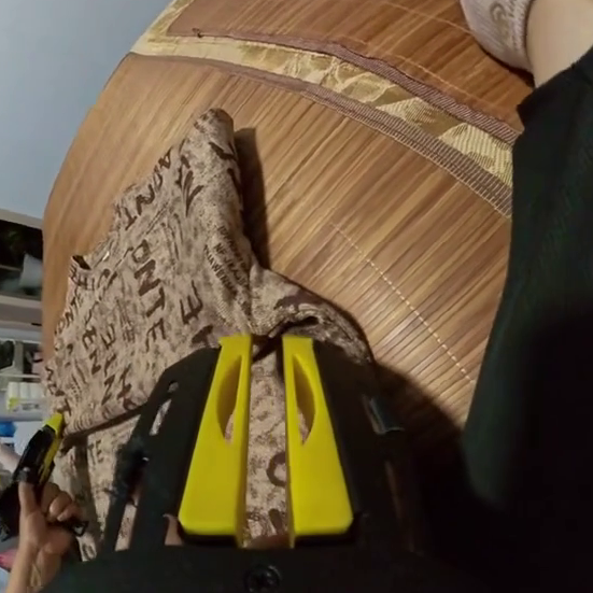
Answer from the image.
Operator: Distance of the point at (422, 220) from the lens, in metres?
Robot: Roughly 0.172 metres.
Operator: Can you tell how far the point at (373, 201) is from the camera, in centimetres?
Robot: Roughly 19.2 centimetres.
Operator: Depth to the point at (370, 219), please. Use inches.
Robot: Roughly 7.5 inches.
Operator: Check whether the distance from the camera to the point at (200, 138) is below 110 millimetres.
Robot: No.
